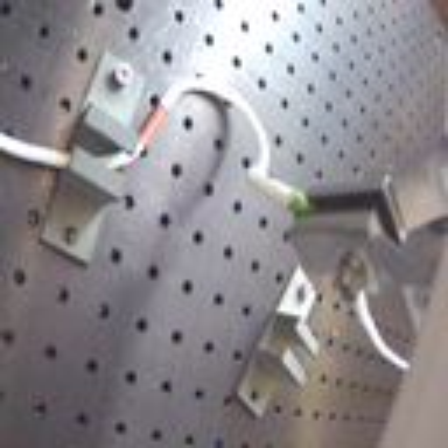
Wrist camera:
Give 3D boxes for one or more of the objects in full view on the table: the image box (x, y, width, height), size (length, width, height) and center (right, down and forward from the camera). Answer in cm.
1. grey metal bracket: [42, 52, 102, 210]; [8.9, 3.1, 2.9]; [-6.6, -2.9, 18.6] cm
2. grey metal bracket: [238, 266, 80, 150]; [9.0, 3.2, 2.9]; [4.8, 6.7, 26.2] cm

